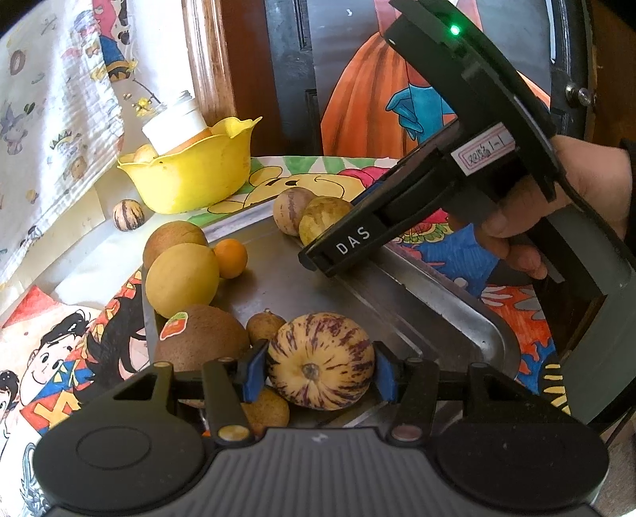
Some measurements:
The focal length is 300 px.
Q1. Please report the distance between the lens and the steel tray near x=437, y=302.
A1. 193mm

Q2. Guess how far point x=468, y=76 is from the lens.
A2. 64mm

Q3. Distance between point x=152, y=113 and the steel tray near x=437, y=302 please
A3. 392mm

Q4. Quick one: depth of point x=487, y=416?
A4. 58mm

